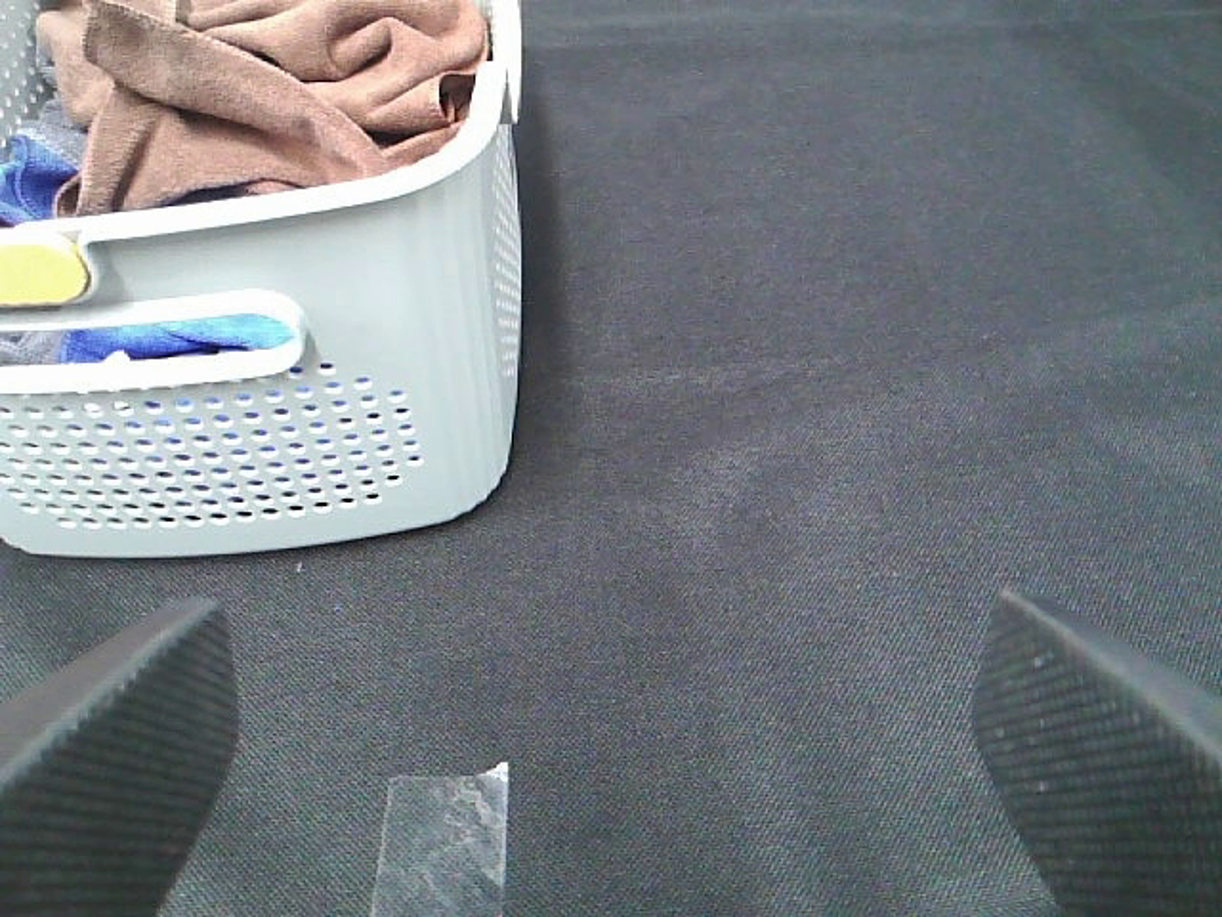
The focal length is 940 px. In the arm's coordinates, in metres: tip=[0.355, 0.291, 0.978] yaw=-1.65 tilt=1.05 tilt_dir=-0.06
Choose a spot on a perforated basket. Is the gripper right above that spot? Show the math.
Perforated basket: at (413, 325)
Going straight down, the gripper lands: below the image
Offset right in the image: about -0.067 m
Offset up in the image: about 0.176 m
Image right, in the arm's axes = (cos(yaw), sin(yaw)) = (cos(-1.65), sin(-1.65)) = (-0.079, -0.997)
Image up, in the arm's axes = (-sin(yaw), cos(yaw)) = (0.997, -0.079)
Move = offset right * image right + offset up * image up = -0.067 * (-0.079, -0.997) + 0.176 * (0.997, -0.079) = (0.181, 0.053) m
Target = tip + move = (0.355, 0.291) + (0.181, 0.053) = (0.536, 0.344) m
Distance to move = sqrt(0.181^2 + 0.053^2) = 0.189 m
Lined up (within 0.02 m)? 0.189 >= 0.02, so no
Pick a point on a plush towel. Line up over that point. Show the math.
Plush towel: at (285, 88)
Going straight down, the gripper lands: below the image
Offset right in the image: about -0.150 m
Offset up in the image: about 0.346 m
Image right, in the arm's axes = (cos(yaw), sin(yaw)) = (cos(-1.65), sin(-1.65)) = (-0.079, -0.997)
Image up, in the arm's axes = (-sin(yaw), cos(yaw)) = (0.997, -0.079)
Move = offset right * image right + offset up * image up = -0.150 * (-0.079, -0.997) + 0.346 * (0.997, -0.079) = (0.357, 0.122) m
Target = tip + move = (0.355, 0.291) + (0.357, 0.122) = (0.712, 0.413) m
Distance to move = sqrt(0.357^2 + 0.122^2) = 0.377 m
Lined up before the move (within 0.02 m)? 0.377 >= 0.02, so no
